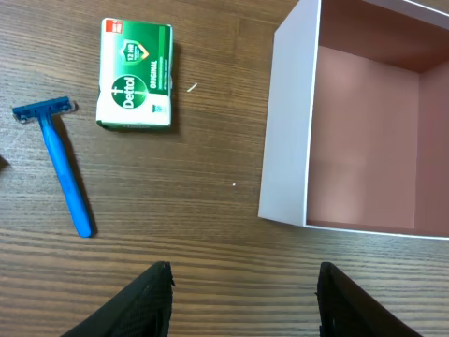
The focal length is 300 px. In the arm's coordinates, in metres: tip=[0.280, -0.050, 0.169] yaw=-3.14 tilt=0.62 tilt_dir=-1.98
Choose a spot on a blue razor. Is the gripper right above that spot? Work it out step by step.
Blue razor: pixel (38, 111)
Where the gripper would land: (187, 227)
Offset right in the picture ≈ -0.119 m
Offset up in the picture ≈ 0.090 m
Picture right, in the arm's axes = (cos(yaw), sin(yaw)) = (cos(-3.14), sin(-3.14)) = (-1.000, -0.002)
Picture up, in the arm's axes = (-sin(yaw), cos(yaw)) = (0.002, -1.000)
Move = offset right × picture right + offset up × picture up = -0.119 × (-1.000, -0.002) + 0.090 × (0.002, -1.000) = (0.119, -0.090) m
New position = tip + move = (0.280, -0.050) + (0.119, -0.090) = (0.399, -0.140) m
Distance to move = √(0.119² + (-0.090)²) = 0.149 m
Lined up (within 0.02 m)? 0.149 ≥ 0.02, so no
